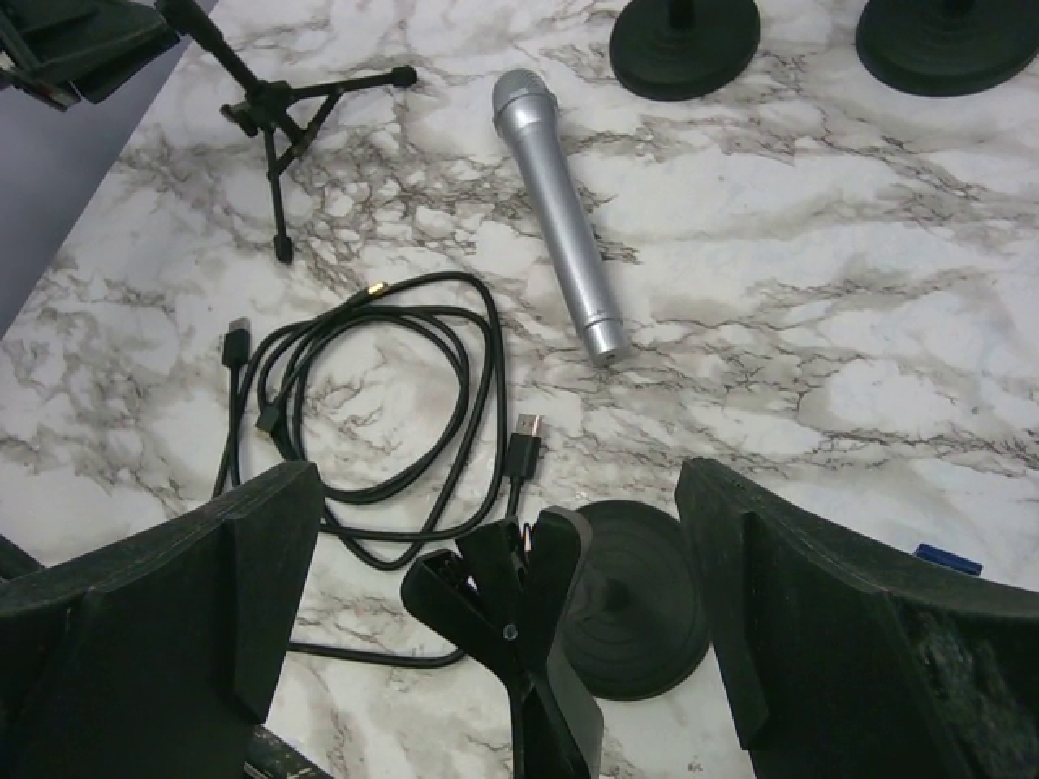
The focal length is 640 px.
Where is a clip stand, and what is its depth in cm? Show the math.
Position in the image: (676, 49)
Opposite edges: (611, 50), (755, 50)
Size in the image = 755 − 611 = 144 px
Physical size ≈ 10.5 cm
Depth = focal length × physical size / size in the image = 640 × 10.5 / 144 = 46.7 cm
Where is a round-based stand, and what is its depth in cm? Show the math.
Position in the image: (637, 640)
Opposite edges: (616, 500), (644, 699)
Size in the image = √((644 − 616)² + (699 − 500)²) = 201 px
Physical size ≈ 10.8 cm
Depth = focal length × physical size / size in the image = 640 × 10.8 / 201 = 34.4 cm
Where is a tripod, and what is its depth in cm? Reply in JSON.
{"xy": [268, 101], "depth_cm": 49.6}
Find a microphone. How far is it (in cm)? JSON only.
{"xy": [525, 104], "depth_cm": 44.8}
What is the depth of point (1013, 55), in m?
0.391
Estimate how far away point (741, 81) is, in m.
0.456
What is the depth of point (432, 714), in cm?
37.6
